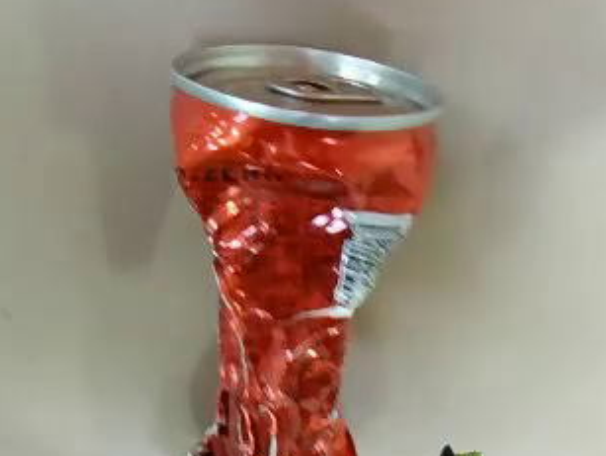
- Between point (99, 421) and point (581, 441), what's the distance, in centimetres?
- roughly 14.9 centimetres
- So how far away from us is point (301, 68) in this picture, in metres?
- The camera is 0.154 metres from point (301, 68).
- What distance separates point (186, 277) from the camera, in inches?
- Depth: 6.9 inches.
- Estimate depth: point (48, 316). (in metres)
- About 0.176 metres from the camera.
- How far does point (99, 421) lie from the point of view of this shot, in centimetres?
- Its depth is about 18.9 centimetres.
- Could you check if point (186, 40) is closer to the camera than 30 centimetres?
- yes
